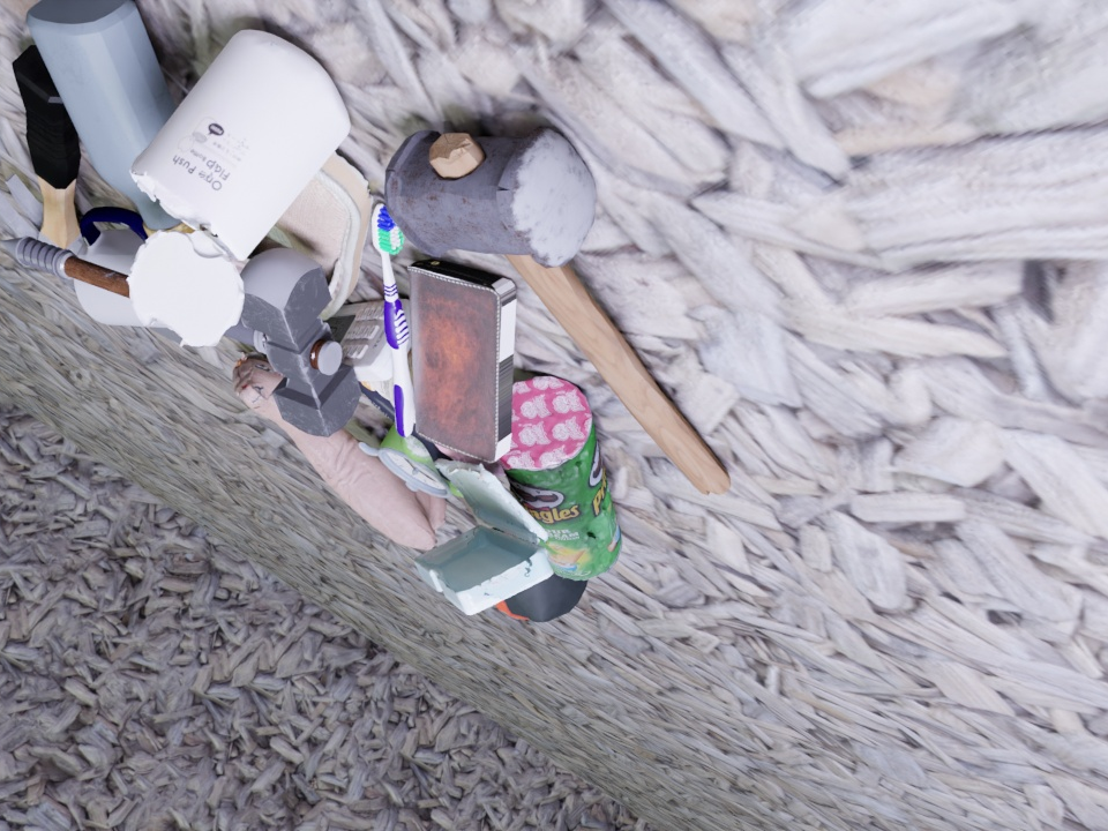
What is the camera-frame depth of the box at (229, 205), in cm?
56.9
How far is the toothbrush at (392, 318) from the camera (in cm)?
69.3
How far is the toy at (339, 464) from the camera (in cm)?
106.7
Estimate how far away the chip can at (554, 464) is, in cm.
79.8
